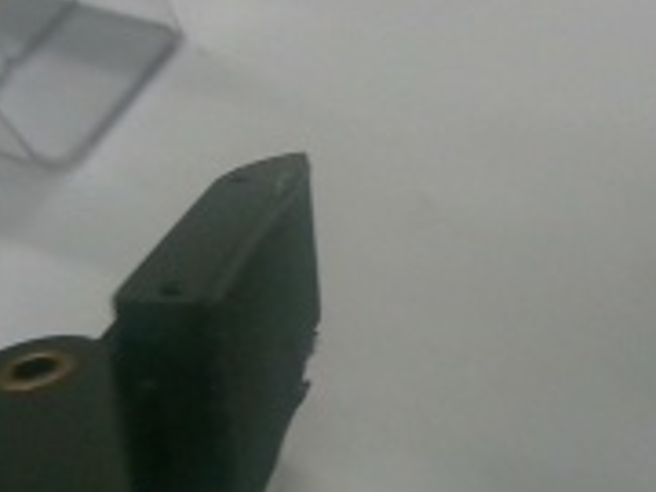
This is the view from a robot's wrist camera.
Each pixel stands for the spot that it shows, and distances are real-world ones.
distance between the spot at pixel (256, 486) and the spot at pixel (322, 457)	83 mm
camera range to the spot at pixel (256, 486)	84 mm
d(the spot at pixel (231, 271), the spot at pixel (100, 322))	124 mm
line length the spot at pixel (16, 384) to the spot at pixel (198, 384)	15 mm
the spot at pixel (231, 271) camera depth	79 mm
